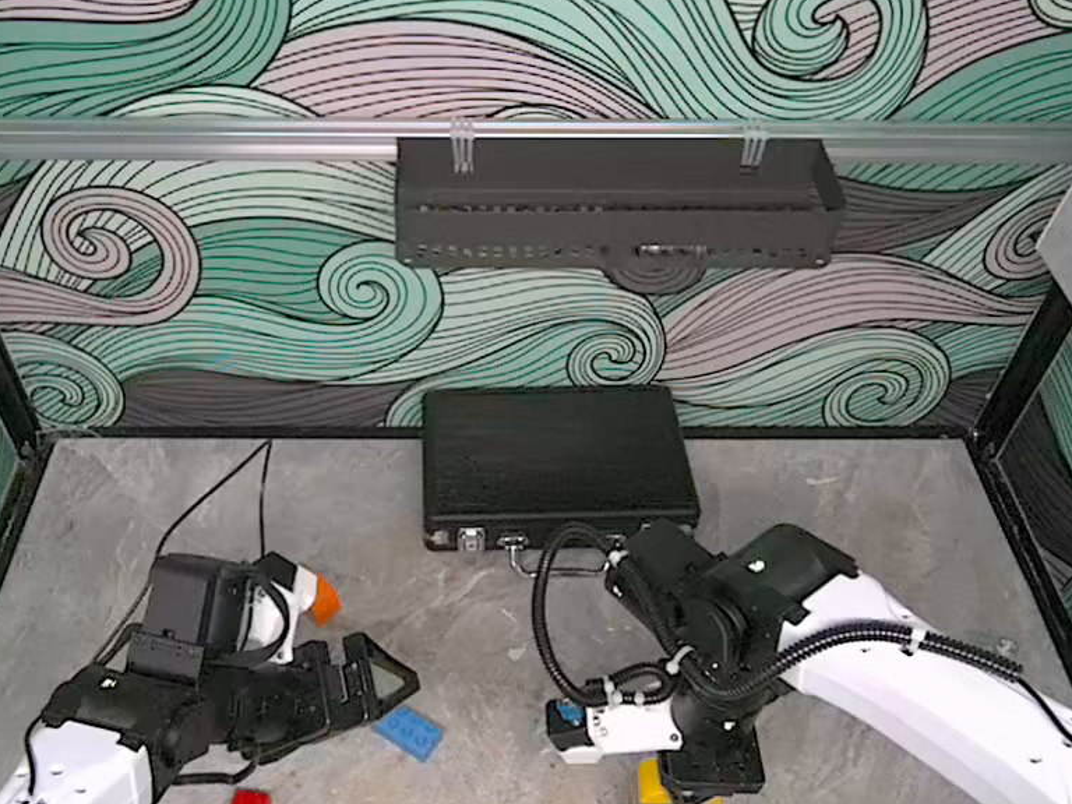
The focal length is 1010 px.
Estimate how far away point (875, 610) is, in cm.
55.0
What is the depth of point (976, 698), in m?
0.507
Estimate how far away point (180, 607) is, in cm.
64.4
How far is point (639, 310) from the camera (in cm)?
116.3
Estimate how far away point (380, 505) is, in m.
1.176
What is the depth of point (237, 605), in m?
0.677
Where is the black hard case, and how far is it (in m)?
(496, 466), 1.134 m
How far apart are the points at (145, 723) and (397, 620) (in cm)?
50.7
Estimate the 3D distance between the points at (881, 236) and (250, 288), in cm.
68.3
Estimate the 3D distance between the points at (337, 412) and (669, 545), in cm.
66.7
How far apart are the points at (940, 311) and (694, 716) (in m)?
0.727
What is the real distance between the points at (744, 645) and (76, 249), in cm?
84.7
